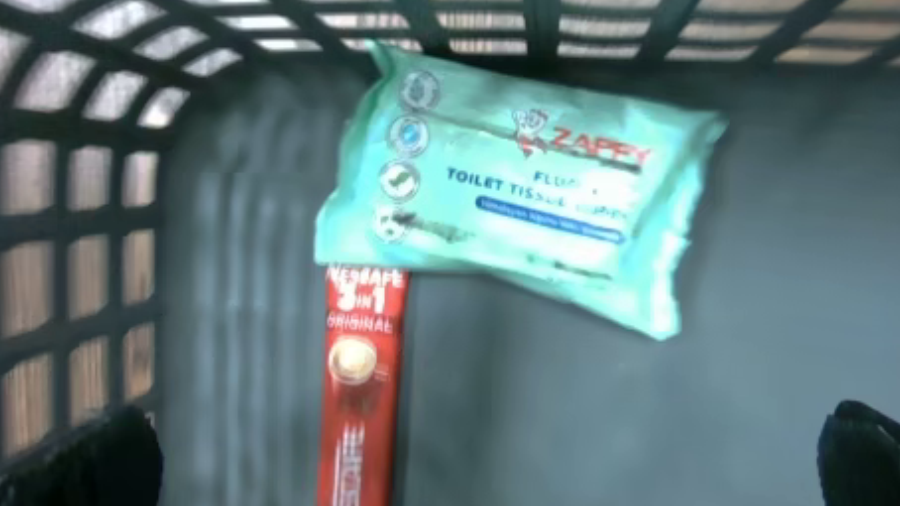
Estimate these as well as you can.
In the gripper's forward direction, the gap from the tips to the teal packet at [516, 179] measures 12.3cm.
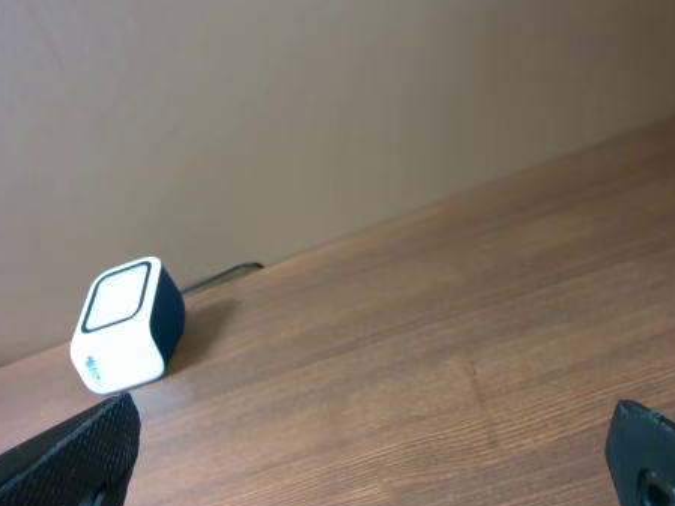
In the gripper's forward direction, the gap from the tips to the white cube scanner at [128, 334] measures 31.5cm.
